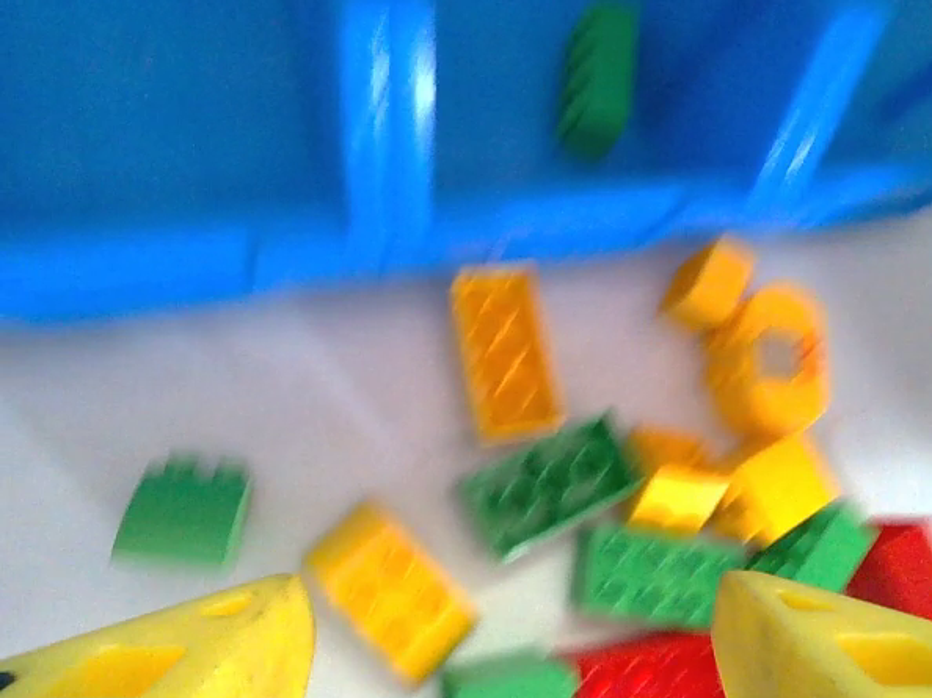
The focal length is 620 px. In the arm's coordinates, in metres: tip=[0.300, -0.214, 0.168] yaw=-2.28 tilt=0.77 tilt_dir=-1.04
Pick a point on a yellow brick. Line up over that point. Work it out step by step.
Yellow brick: at (374, 573)
Going straight down, the gripper lands at: (402, 574)
Gap right in the image ≈ -0.008 m
Gap up in the image ≈ 0.001 m
Image right, in the arm's axes = (cos(yaw), sin(yaw)) = (cos(-2.28), sin(-2.28)) = (-0.651, -0.759)
Image up, in the arm's axes = (-sin(yaw), cos(yaw)) = (0.759, -0.651)
Move = gap right × image right + gap up × image up = -0.008 × (-0.651, -0.759) + 0.001 × (0.759, -0.651) = (0.006, 0.005) m
Target = tip + move = (0.300, -0.214) + (0.006, 0.005) = (0.306, -0.209) m
Length of the move = √(0.006² + 0.005²) = 0.008 m
Already lined up (within 0.02 m)? 0.008 < 0.02, so yes
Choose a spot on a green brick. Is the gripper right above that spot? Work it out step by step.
Green brick: at (653, 579)
Going straight down, the gripper lands at: (402, 574)
Gap right in the image ≈ 0.095 m
Gap up in the image ≈ -0.004 m
Image right, in the arm's axes = (cos(yaw), sin(yaw)) = (cos(-2.28), sin(-2.28)) = (-0.651, -0.759)
Image up, in the arm's axes = (-sin(yaw), cos(yaw)) = (0.759, -0.651)
Move = gap right × image right + gap up × image up = 0.095 × (-0.651, -0.759) + (-0.004) × (0.759, -0.651) = (-0.065, -0.070) m
Target = tip + move = (0.300, -0.214) + (-0.065, -0.070) = (0.235, -0.284) m
Length of the move = √((-0.065)² + (-0.070)²) = 0.096 m
Lined up (within 0.02 m)? 0.096 ≥ 0.02, so no
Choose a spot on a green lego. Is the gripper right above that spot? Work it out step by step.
Green lego: at (573, 474)
Going straight down, the gripper lands at: (402, 574)
Gap right in the image ≈ 0.063 m
Gap up in the image ≈ 0.036 m
Image right, in the arm's axes = (cos(yaw), sin(yaw)) = (cos(-2.28), sin(-2.28)) = (-0.651, -0.759)
Image up, in the arm's axes = (-sin(yaw), cos(yaw)) = (0.759, -0.651)
Move = gap right × image right + gap up × image up = 0.063 × (-0.651, -0.759) + 0.036 × (0.759, -0.651) = (-0.014, -0.071) m
Target = tip + move = (0.300, -0.214) + (-0.014, -0.071) = (0.286, -0.285) m
Length of the move = √((-0.014)² + (-0.071)²) = 0.072 m
Lined up (within 0.02 m)? 0.072 ≥ 0.02, so no
